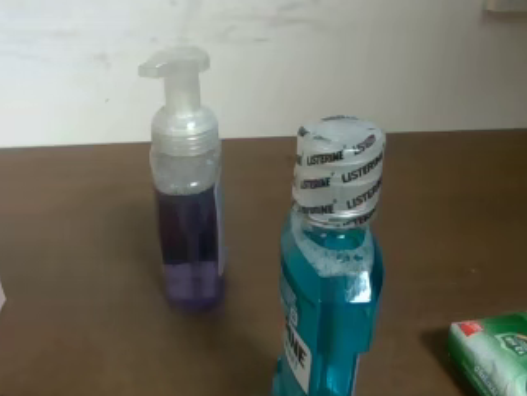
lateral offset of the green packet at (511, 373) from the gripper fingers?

13.8cm to the right.

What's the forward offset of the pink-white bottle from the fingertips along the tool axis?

Not in the image.

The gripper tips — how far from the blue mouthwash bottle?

Approx. 10.6cm.

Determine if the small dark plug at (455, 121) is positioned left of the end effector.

No small dark plug in view.

